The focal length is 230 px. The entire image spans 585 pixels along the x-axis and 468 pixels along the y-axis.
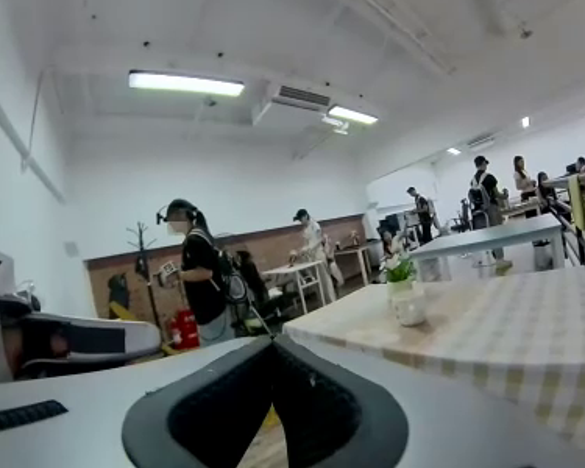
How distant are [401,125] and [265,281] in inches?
144.28

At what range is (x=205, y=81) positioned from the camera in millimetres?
1873

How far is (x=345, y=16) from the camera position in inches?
76.20

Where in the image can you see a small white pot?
(403,295)

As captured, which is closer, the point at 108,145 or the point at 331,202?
the point at 108,145

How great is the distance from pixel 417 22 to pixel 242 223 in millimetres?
3491

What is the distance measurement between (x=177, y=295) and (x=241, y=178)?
1.907m

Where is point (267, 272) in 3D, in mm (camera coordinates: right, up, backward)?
(-344, -537, -3246)

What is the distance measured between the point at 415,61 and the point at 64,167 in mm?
4981

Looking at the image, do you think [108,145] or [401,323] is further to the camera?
[108,145]

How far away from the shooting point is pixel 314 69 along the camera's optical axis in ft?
8.833

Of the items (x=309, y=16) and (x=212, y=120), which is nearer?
(x=309, y=16)

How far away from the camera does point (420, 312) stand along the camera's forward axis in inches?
24.75

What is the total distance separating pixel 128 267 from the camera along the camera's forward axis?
96.06 inches

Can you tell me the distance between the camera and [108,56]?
1.491 metres

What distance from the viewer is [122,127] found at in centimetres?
247.7

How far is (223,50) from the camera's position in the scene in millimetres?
2052

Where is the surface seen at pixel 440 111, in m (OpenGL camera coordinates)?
(2.519, 2.002, -3.342)
